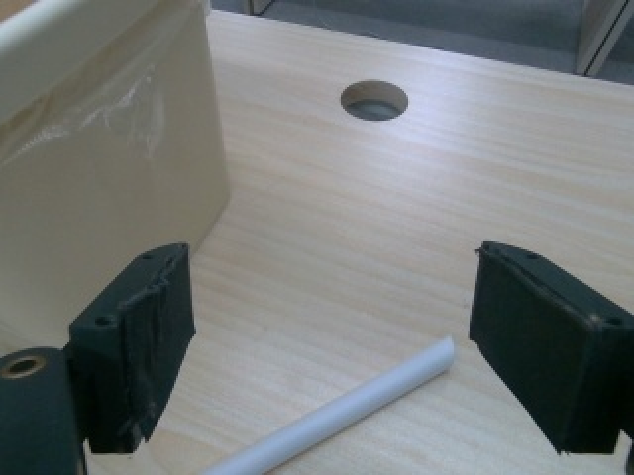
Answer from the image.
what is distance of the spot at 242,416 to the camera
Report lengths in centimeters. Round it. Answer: 19 cm
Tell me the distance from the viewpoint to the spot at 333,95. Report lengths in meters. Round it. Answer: 0.33 m
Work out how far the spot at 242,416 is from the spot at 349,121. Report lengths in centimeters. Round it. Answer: 21 cm
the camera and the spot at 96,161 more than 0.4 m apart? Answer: Nope
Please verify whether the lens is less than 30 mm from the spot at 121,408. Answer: Nope
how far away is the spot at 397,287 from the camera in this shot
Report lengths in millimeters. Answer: 229 mm
